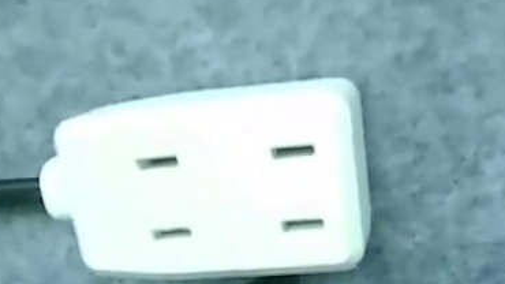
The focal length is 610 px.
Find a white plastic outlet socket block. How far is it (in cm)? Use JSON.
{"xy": [221, 183], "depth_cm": 9.6}
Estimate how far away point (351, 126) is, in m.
0.095
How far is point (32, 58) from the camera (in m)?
0.111
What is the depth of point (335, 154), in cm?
9.4
